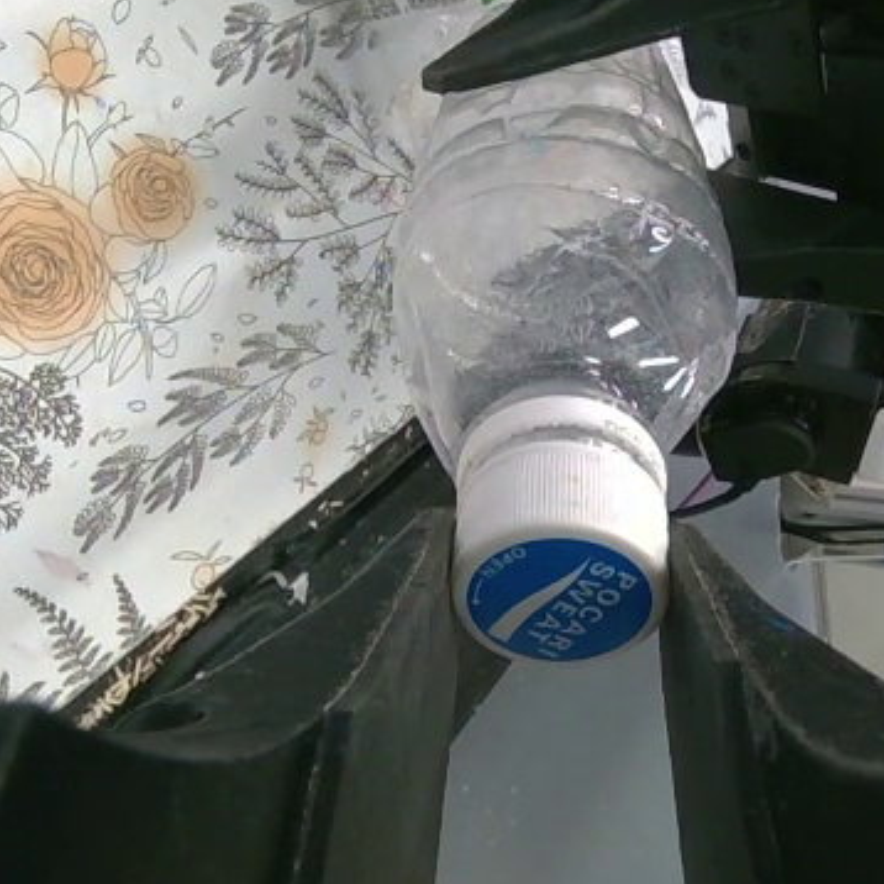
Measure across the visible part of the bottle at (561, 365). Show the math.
True span ≈ 5.8 cm
Edges: (412, 398), (735, 327)
Span in the image = √((735 - 412)² + (398 - 327)²) = 331 px
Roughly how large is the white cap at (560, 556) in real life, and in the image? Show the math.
True span ≈ 3.7 cm
Edges: (556, 661), (567, 397)
Span in the image = √((567 - 556)² + (661 - 397)²) = 264 px
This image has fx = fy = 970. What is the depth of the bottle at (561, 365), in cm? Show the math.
Depth = focal length × true span / span in the image = 970 × 5.8 / 331 = 17.0 cm
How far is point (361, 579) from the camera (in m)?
0.116
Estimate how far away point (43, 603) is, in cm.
25.3
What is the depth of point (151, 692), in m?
0.296
